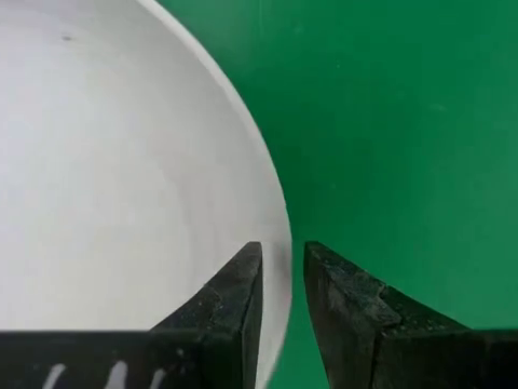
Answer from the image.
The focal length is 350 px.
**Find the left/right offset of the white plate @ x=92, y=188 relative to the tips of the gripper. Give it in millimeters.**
left 73 mm

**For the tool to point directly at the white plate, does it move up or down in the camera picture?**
up

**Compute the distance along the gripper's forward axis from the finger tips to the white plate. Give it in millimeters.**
34 mm

